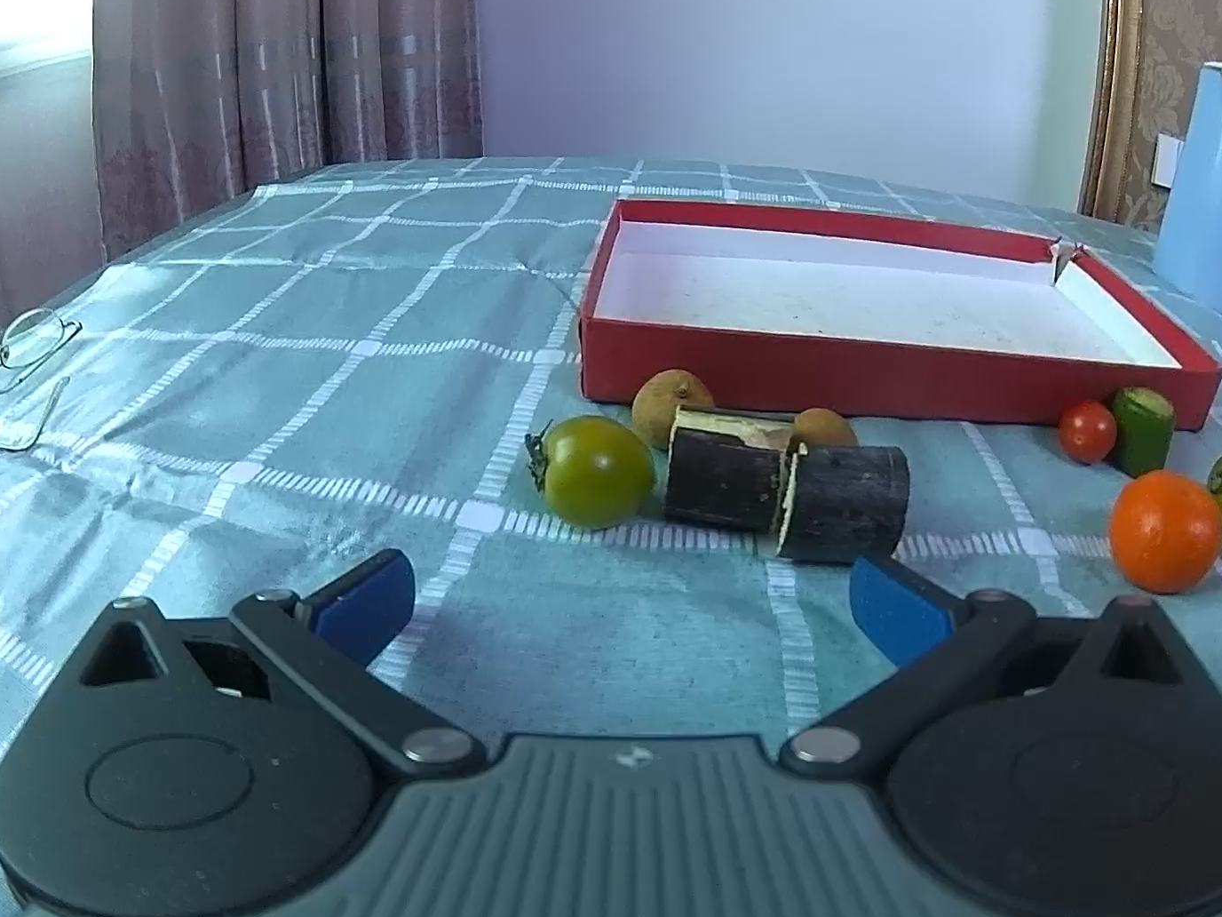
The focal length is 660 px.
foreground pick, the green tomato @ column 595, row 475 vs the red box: the green tomato
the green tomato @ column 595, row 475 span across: 3.3 cm
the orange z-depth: 15.5 cm
